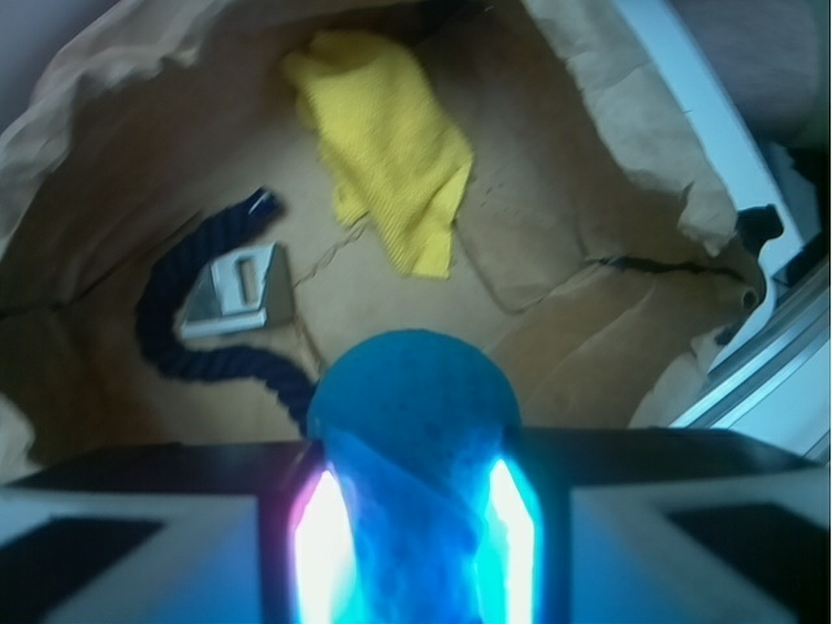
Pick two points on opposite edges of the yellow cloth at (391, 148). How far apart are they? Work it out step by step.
True span ≈ 13.3 cm
Endpoints: (348, 32), (439, 278)
Span in the image = sqrt((439 - 348)^2 + (278 - 32)^2) = 262 px
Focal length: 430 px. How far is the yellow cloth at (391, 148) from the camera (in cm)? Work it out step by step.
Distance = focal length * true span / span in the image = 430 * 13.3 / 262 = 21.8 cm
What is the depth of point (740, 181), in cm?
23.7
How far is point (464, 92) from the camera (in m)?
0.233
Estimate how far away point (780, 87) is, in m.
0.315
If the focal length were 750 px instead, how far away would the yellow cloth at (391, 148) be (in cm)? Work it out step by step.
Distance = focal length * true span / span in the image = 750 * 13.3 / 262 = 38.1 cm
